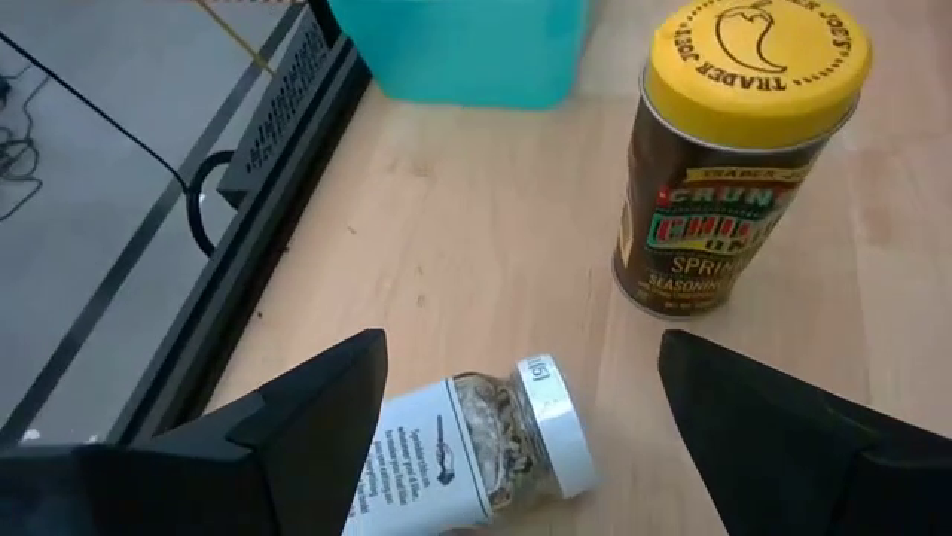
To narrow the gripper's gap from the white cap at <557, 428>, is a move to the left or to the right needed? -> right
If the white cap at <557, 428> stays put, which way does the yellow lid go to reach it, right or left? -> left
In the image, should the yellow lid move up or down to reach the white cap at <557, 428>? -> down
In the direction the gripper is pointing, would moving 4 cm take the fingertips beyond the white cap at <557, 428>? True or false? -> true
